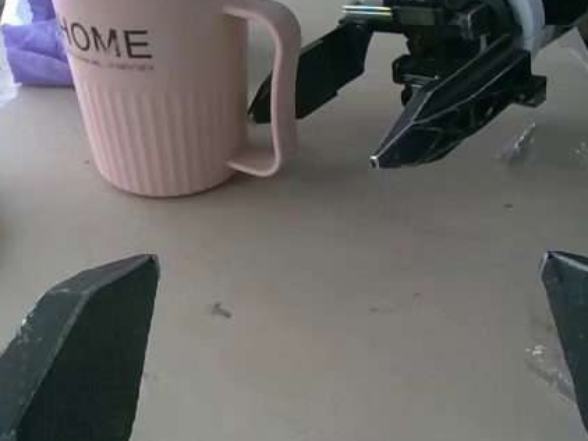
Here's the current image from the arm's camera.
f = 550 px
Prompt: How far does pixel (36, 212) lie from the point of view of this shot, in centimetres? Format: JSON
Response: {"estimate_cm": 24.9}

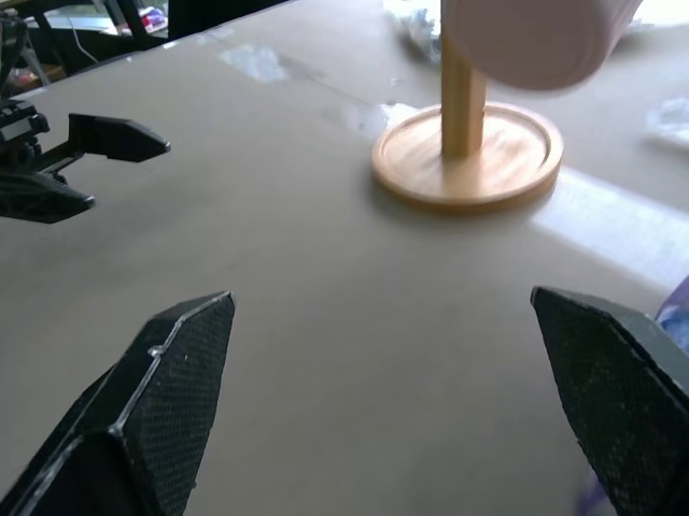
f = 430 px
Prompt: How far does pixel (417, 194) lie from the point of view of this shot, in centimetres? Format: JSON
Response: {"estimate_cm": 26.7}

